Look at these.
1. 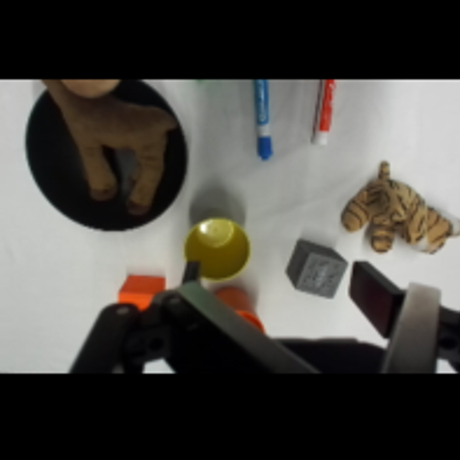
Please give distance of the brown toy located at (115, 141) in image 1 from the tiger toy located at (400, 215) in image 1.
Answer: around 14.2in
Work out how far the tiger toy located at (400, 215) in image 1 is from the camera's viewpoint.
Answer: around 14.9in
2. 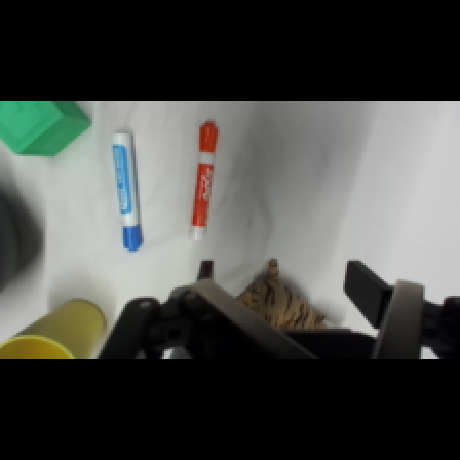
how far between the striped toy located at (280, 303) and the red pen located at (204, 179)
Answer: around 6.3in
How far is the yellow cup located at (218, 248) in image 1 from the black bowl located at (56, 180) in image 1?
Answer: around 9.0in
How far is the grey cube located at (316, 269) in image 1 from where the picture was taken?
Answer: around 15.1in
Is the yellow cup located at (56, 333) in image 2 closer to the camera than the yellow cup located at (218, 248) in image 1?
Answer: yes
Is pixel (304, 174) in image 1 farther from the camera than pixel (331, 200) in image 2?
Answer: yes
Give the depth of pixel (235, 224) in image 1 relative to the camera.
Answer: around 14.3in
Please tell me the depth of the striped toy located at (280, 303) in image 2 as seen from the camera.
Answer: around 11.1in
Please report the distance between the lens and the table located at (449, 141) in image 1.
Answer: around 15.6in
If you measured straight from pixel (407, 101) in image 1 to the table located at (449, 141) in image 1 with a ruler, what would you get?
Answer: around 3.3in
